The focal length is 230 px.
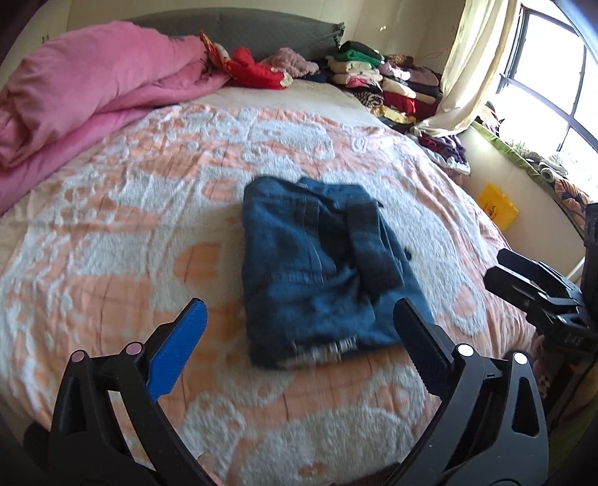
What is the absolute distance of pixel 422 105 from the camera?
1.432 metres

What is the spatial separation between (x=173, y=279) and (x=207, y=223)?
0.266ft

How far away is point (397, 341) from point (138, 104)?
0.725m

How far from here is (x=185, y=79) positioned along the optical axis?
1.989 feet

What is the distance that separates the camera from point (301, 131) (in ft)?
1.652

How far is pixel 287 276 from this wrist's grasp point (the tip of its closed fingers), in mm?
38

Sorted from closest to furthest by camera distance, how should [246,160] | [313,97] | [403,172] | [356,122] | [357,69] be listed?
[246,160]
[403,172]
[356,122]
[313,97]
[357,69]

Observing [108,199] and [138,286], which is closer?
[138,286]

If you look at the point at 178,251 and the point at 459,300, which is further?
the point at 459,300

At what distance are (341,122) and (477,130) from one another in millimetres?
1500

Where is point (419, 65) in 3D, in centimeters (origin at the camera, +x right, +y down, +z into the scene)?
(108.4, -154.9, 142.1)

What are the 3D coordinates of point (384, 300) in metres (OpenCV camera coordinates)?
(0.087, 0.062, 0.215)

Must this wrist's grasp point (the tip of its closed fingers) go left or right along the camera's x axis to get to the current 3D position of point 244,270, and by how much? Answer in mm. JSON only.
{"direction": "left", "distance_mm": 45}

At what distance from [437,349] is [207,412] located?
16.1cm

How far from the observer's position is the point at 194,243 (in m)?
0.225

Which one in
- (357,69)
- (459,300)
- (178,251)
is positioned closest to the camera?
(178,251)

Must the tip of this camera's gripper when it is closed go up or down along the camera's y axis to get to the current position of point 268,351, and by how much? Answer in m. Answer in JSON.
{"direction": "down", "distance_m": 0.040}

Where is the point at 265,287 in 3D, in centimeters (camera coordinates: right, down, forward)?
(-2.3, 3.5, 16.1)

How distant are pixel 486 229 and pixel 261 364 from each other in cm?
55.3

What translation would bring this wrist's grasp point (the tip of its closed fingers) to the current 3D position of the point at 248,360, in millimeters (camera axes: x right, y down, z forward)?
(-39, 61, 31)

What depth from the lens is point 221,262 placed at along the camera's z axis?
216mm

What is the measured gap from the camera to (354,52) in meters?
1.301

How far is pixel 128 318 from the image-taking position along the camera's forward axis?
14.9cm

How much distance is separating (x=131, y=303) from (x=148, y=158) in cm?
25.2

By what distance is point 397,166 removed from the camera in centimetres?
49.6

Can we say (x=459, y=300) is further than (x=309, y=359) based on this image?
Yes

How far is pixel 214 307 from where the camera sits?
0.182 m
